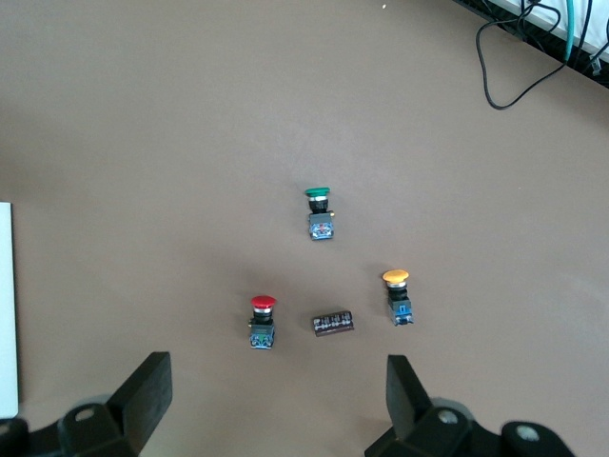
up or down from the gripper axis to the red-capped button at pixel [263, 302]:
down
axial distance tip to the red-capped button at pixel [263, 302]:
15.5 in
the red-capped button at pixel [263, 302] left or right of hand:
left
